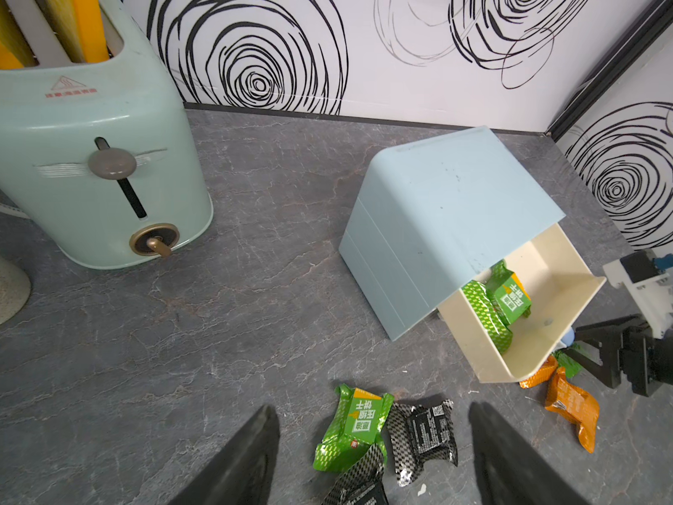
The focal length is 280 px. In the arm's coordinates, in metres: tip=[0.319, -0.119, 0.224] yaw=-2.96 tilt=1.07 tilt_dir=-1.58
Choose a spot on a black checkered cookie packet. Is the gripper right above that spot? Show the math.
Black checkered cookie packet: pixel (420, 428)
Going straight down, the gripper lands at: (302, 436)
Error right in the image: about 0.117 m
Error up in the image: about 0.006 m
Image right, in the arm's axes = (cos(yaw), sin(yaw)) = (cos(-2.96), sin(-2.96)) = (-0.984, -0.181)
Image up, in the arm's axes = (-sin(yaw), cos(yaw)) = (0.181, -0.984)
Move = error right * image right + error up * image up = 0.117 * (-0.984, -0.181) + 0.006 * (0.181, -0.984) = (-0.114, -0.027) m
Target = tip + move = (0.319, -0.119) + (-0.114, -0.027) = (0.205, -0.146) m
Length of the move = sqrt((-0.114)^2 + (-0.027)^2) = 0.117 m
Lined up (within 0.02 m)? 0.117 >= 0.02, so no
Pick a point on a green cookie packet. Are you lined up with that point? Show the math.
Green cookie packet: pixel (353, 434)
Going straight down, the gripper lands at: (302, 436)
Error right in the image: about 0.044 m
Error up in the image: about 0.001 m
Image right, in the arm's axes = (cos(yaw), sin(yaw)) = (cos(-2.96), sin(-2.96)) = (-0.984, -0.181)
Image up, in the arm's axes = (-sin(yaw), cos(yaw)) = (0.181, -0.984)
Move = error right * image right + error up * image up = 0.044 * (-0.984, -0.181) + 0.001 * (0.181, -0.984) = (-0.043, -0.009) m
Target = tip + move = (0.319, -0.119) + (-0.043, -0.009) = (0.276, -0.128) m
Length of the move = sqrt((-0.043)^2 + (-0.009)^2) = 0.044 m
Lined up (within 0.02 m)? 0.044 >= 0.02, so no
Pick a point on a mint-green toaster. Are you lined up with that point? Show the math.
Mint-green toaster: pixel (83, 144)
Going straight down, the gripper lands at: (302, 436)
Error right in the image: about -0.173 m
Error up in the image: about 0.146 m
Image right, in the arm's axes = (cos(yaw), sin(yaw)) = (cos(-2.96), sin(-2.96)) = (-0.984, -0.181)
Image up, in the arm's axes = (-sin(yaw), cos(yaw)) = (0.181, -0.984)
Move = error right * image right + error up * image up = -0.173 * (-0.984, -0.181) + 0.146 * (0.181, -0.984) = (0.197, -0.112) m
Target = tip + move = (0.319, -0.119) + (0.197, -0.112) = (0.516, -0.231) m
Length of the move = sqrt(0.197^2 + (-0.112)^2) = 0.227 m
Lined up (within 0.02 m)? 0.227 >= 0.02, so no
